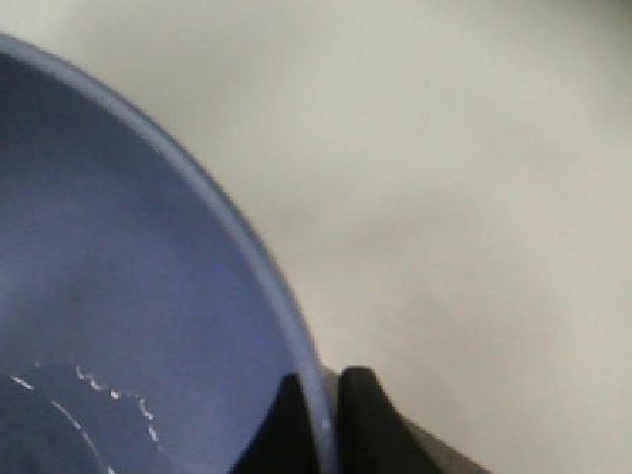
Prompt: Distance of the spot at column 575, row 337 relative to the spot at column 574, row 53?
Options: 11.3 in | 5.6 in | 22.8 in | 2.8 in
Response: 5.6 in

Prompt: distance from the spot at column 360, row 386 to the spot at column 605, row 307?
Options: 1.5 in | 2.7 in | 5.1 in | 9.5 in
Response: 9.5 in

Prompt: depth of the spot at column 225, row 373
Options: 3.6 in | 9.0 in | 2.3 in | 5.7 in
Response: 5.7 in

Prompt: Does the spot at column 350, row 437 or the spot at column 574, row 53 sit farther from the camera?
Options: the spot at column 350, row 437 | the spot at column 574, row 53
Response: the spot at column 574, row 53

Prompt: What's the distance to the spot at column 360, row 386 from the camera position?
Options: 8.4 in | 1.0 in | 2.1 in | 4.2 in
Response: 4.2 in

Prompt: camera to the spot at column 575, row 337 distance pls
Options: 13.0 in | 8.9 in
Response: 13.0 in

